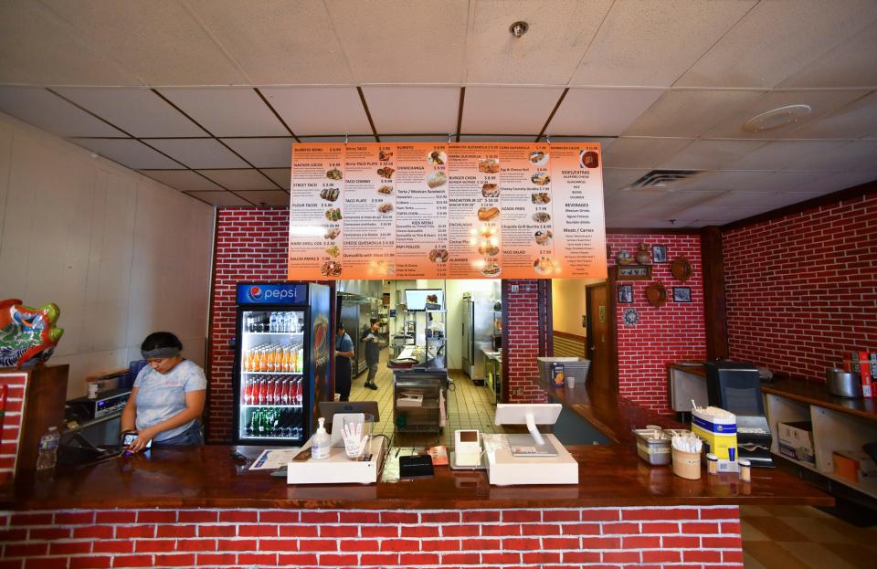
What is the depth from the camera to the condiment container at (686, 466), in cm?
196.6
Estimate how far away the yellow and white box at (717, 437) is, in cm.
206.4
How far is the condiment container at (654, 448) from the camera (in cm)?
214.8
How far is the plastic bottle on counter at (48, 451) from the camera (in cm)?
204.5
